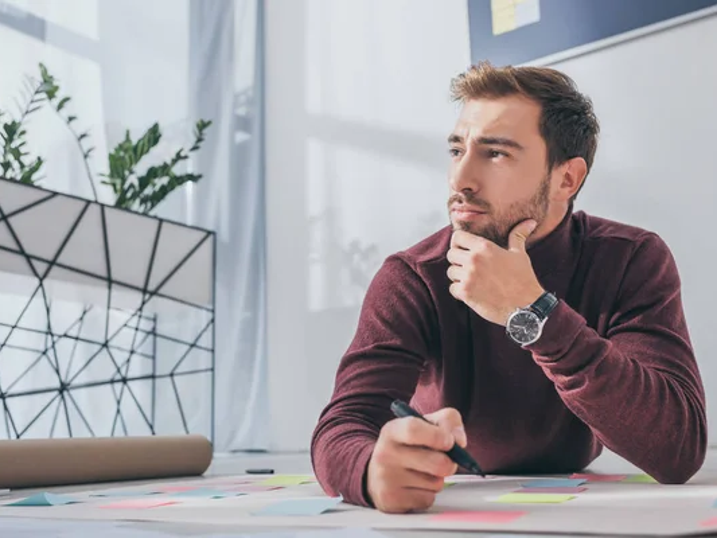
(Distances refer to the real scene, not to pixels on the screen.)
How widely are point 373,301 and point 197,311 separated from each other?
5.86 ft

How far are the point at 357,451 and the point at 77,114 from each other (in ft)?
6.99

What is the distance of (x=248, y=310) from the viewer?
2.93m

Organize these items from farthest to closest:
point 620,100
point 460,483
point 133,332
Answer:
1. point 133,332
2. point 620,100
3. point 460,483

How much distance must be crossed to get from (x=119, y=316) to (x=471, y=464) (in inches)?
85.0

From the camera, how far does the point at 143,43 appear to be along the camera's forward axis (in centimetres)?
289

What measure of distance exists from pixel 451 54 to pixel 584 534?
2.16m

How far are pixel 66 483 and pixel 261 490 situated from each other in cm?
50

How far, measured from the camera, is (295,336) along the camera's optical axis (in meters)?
2.85

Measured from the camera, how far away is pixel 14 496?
50.1 inches

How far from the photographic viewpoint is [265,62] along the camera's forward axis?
10.2 feet

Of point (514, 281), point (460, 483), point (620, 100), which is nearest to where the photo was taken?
point (514, 281)

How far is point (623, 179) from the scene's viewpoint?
221 cm

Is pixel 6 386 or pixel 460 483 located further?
pixel 6 386

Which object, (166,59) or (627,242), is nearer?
(627,242)

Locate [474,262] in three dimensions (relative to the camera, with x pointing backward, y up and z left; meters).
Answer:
(-0.96, 0.01, -0.13)

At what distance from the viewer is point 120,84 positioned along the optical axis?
2790 millimetres

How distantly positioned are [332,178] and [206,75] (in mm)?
645

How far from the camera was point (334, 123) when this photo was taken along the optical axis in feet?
9.45

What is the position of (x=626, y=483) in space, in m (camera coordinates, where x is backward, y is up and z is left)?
(-1.06, -0.27, -0.34)

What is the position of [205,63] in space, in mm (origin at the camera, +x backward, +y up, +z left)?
(-3044, 748, 559)

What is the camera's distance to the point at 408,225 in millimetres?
2626

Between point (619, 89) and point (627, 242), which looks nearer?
point (627, 242)
